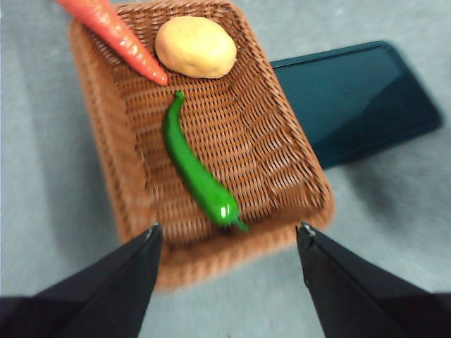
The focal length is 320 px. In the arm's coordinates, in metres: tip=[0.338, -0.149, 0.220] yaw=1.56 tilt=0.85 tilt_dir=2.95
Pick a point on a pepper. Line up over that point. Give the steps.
Pepper: at (198, 176)
Spot straight below the gripper: (196, 281)
Error right in the picture ≈ -0.002 m
Error up in the picture ≈ 0.099 m
Picture right, in the arm's axes = (cos(yaw), sin(yaw)) = (cos(1.56), sin(1.56)) = (0.011, 1.000)
Picture up, in the arm's axes = (-sin(yaw), cos(yaw)) = (-1.000, 0.011)
Move = error right × picture right + error up × picture up = -0.002 × (0.011, 1.000) + 0.099 × (-1.000, 0.011) = (-0.099, -0.001) m
New position = tip + move = (0.338, -0.149) + (-0.099, -0.001) = (0.239, -0.150) m
Length of the move = √((-0.099)² + (-0.001)²) = 0.099 m
Lined up before the move (within 0.02 m)? 0.099 ≥ 0.02, so no
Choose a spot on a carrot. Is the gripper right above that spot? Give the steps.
Carrot: at (113, 32)
Spot straight below the gripper: (196, 281)
Error right in the picture ≈ -0.095 m
Error up in the picture ≈ 0.231 m
Picture right, in the arm's axes = (cos(yaw), sin(yaw)) = (cos(1.56), sin(1.56)) = (0.011, 1.000)
Picture up, in the arm's axes = (-sin(yaw), cos(yaw)) = (-1.000, 0.011)
Move = error right × picture right + error up × picture up = -0.095 × (0.011, 1.000) + 0.231 × (-1.000, 0.011) = (-0.232, -0.092) m
New position = tip + move = (0.338, -0.149) + (-0.232, -0.092) = (0.106, -0.241) m
Length of the move = √((-0.232)² + (-0.092)²) = 0.250 m
Lined up (within 0.02 m)? 0.250 ≥ 0.02, so no
